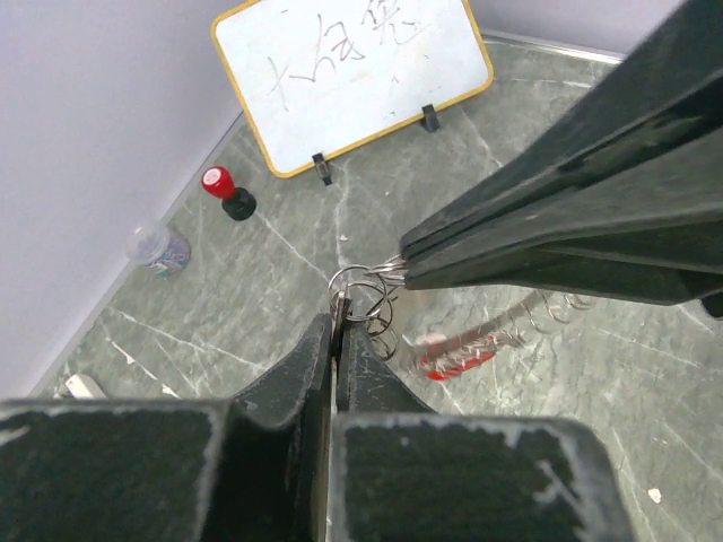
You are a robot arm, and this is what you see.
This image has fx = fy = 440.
Looking at this photo, what's the depth of pixel x=582, y=57? [mm]
The camera is 544 mm from pixel x=582, y=57.
Kindly provide the distance between pixel x=585, y=478 and pixel x=599, y=95. [mm]
83 mm or so.
Calculate the distance from pixel x=582, y=57 to pixel x=695, y=59. [mm]
Estimated: 564 mm.
Along the viewing direction, how far away is pixel x=599, y=95? [mm]
89 mm from the camera.
please estimate depth for pixel x=145, y=230
[mm]
The depth is 552 mm.
Need to know if pixel x=695, y=59 is further from the camera than pixel x=177, y=108. True or false?
False.
What is the distance between the camera and pixel x=585, y=478? [mm]
Its depth is about 32 mm.
